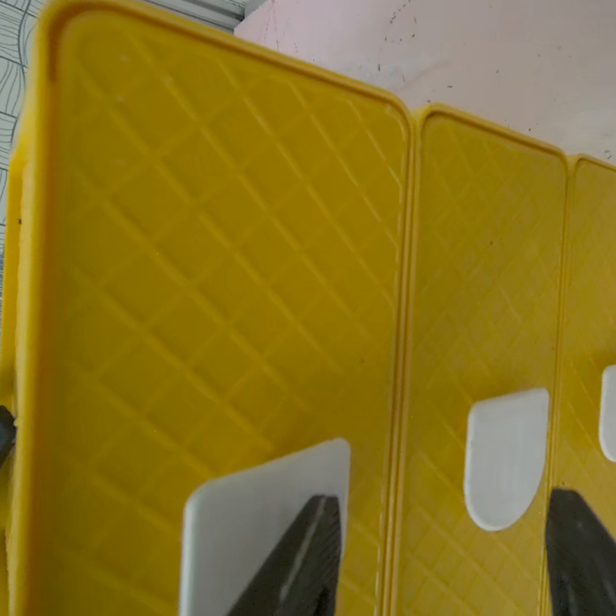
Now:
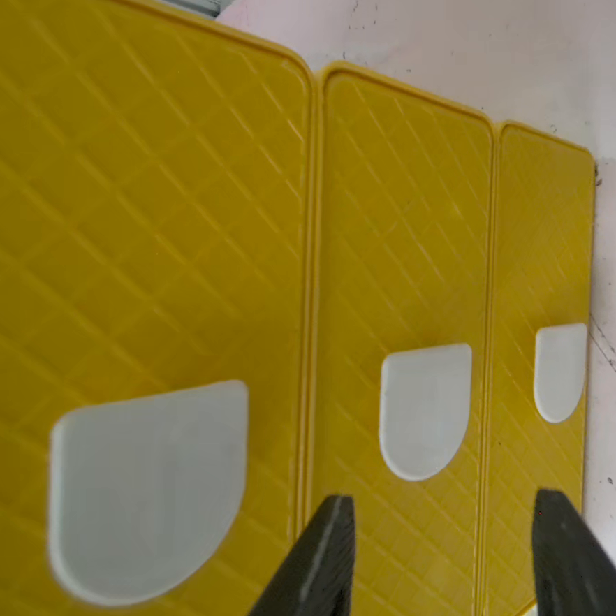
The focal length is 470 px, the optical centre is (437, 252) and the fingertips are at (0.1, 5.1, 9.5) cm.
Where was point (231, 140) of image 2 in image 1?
[337, 191]
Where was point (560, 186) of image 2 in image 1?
out of view
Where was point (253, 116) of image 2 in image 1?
[358, 165]
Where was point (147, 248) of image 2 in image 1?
[260, 306]
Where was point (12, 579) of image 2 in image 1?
out of view
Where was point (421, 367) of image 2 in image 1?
[503, 415]
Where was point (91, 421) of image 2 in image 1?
[219, 494]
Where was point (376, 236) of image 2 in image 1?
[462, 280]
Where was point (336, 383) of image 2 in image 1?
[422, 432]
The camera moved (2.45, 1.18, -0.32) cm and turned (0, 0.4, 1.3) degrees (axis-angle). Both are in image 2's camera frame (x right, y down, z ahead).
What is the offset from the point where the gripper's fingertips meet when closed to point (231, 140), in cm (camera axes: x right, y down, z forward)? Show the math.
Same point in image 1: (337, 191)
Lens distortion: small
Corrected for the turn = (337, 191) rotated by (0, -0.4, -1.3) degrees = (332, 193)
Shift in x = 332 - 231 = 101 px
Pixels from centre = 332 - 437 = -105 px
Depth = (focal length * move right - pixels from centre * move ahead) / shift = (470 * 2.45 - (-105) * (-0.32)) / 101 = (1151.5 - 33.6) / 101 = 1117.9 / 101 = 11.1 cm
Right of the camera = (x - centre x) * depth / focal length = (231 - 437) * 11.1 / 470 = -4.9 cm
Down from the camera = (y - centre y) * depth / focal length = (140 - 252) * 11.1 / 470 = -2.6 cm
Offset = (right, down, depth) - fingertips = (-4.9, -2.6, 11.1) - (0.1, 5.1, 9.5) = (-5.0, -7.7, 1.6) cm
Between the fingers? no
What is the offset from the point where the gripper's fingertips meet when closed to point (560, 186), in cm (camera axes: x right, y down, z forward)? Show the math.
Same point in image 1: out of view, so can't triangulate
Depth ~ 20.4 cm
Right of the camera ~ 5.3 cm
Down from the camera ~ -2.6 cm
Offset = (right, down, depth) - fingertips = (5.3, -2.6, 20.4) - (0.1, 5.1, 9.5) = (5.2, -7.7, 10.9) cm
Between the fingers? no
